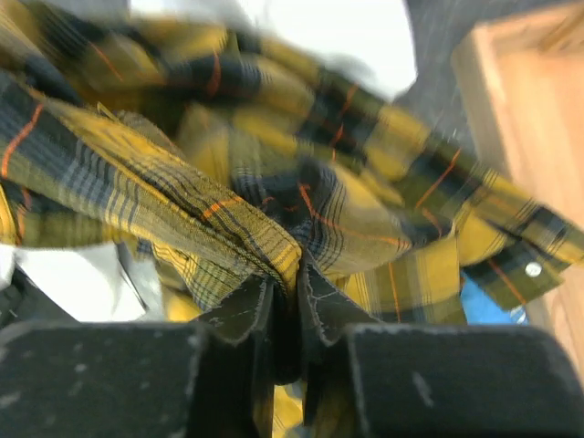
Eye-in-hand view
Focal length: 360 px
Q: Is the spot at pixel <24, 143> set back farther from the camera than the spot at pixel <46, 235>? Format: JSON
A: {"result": false}
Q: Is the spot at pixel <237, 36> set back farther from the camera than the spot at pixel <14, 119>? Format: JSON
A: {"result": true}
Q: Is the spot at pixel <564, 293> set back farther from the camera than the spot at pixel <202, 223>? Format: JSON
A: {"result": true}
